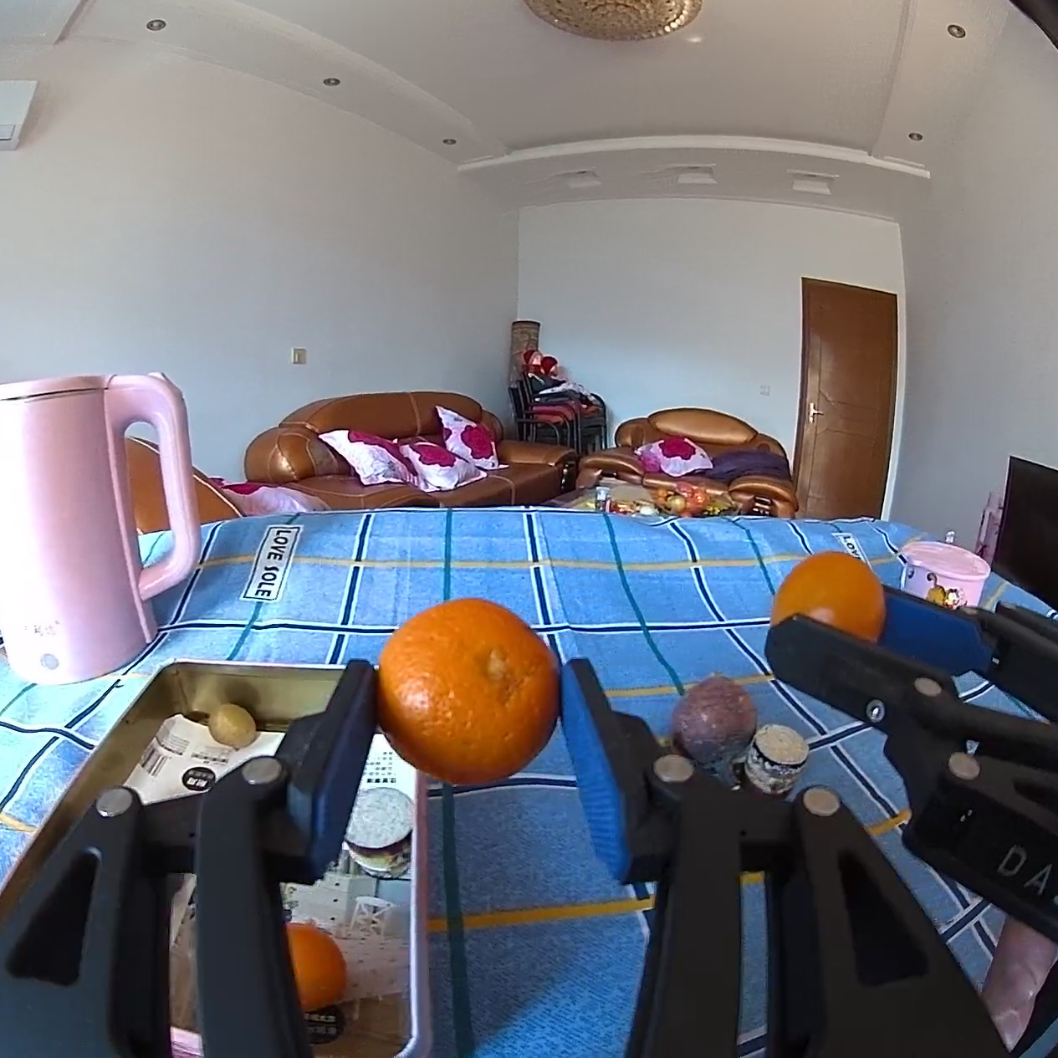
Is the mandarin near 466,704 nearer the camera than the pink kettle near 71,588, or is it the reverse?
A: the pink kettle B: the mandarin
B: the mandarin
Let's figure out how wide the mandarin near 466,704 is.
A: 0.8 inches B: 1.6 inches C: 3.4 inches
B: 1.6 inches
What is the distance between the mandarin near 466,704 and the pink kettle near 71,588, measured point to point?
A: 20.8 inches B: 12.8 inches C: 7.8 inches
B: 12.8 inches
